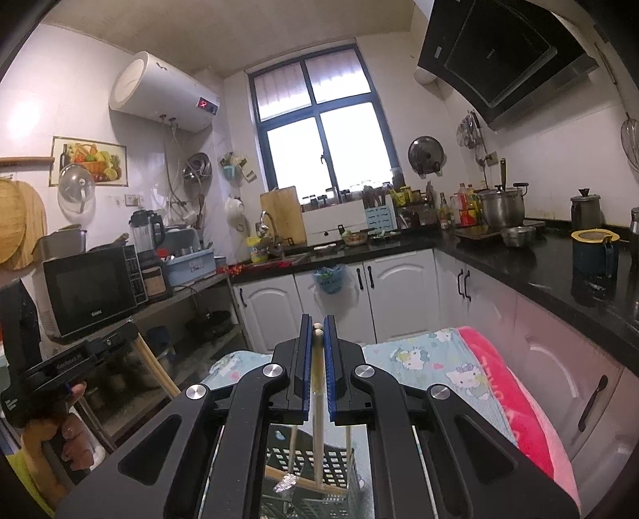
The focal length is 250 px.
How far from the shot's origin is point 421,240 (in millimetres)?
1302

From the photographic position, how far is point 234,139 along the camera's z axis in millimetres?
1901

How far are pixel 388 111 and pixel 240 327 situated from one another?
1.977 meters

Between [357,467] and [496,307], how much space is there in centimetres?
59.4

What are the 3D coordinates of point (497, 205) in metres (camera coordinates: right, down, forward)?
(0.759, -0.239, 0.806)

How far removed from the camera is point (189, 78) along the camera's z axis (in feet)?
3.818

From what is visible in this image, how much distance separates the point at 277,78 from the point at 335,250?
1.840m

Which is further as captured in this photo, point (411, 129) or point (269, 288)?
point (411, 129)

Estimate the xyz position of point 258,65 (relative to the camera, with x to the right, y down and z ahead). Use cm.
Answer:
(-58.3, -197.3, 181.8)

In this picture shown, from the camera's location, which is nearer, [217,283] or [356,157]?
[217,283]

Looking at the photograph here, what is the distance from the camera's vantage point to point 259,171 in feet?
6.333

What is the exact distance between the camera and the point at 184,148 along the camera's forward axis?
1599 millimetres

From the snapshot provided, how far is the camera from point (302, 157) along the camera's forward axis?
1.965m

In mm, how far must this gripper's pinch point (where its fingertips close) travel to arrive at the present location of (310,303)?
1324

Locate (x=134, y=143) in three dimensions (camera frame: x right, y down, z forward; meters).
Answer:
(-1.207, -0.788, 1.143)

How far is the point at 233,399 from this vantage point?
63 mm

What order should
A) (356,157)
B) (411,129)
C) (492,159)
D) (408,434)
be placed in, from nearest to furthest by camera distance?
1. (408,434)
2. (492,159)
3. (411,129)
4. (356,157)

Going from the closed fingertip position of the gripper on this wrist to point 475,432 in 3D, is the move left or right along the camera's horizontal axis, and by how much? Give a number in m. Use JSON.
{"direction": "right", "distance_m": 0.042}

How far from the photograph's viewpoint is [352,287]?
1371 mm

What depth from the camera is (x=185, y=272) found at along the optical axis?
1191mm

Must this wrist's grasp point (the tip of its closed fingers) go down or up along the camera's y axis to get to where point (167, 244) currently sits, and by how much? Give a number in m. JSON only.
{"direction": "up", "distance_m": 0.138}

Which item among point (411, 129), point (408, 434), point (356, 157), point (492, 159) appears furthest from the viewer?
point (356, 157)

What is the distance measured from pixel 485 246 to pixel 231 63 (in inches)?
99.53

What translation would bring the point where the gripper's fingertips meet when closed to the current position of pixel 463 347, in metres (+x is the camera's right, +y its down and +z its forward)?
(0.362, 0.175, 0.375)

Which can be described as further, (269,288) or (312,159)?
(312,159)

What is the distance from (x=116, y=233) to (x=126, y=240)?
15.62 inches

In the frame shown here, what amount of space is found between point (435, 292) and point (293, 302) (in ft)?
2.745
